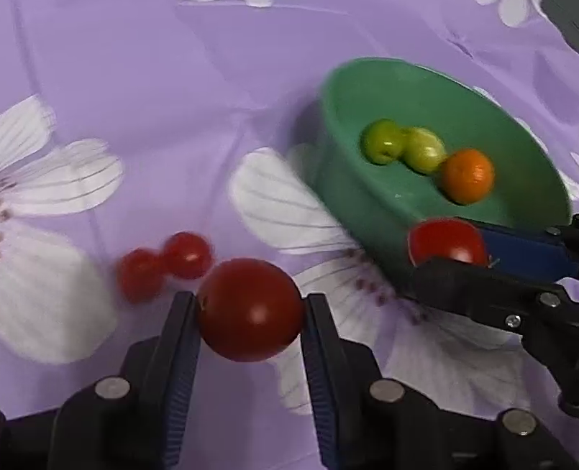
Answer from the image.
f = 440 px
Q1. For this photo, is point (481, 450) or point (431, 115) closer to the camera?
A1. Point (481, 450)

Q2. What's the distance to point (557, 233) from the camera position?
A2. 15.6cm

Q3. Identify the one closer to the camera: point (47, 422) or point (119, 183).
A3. Point (47, 422)

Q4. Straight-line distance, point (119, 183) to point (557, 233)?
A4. 23.0cm

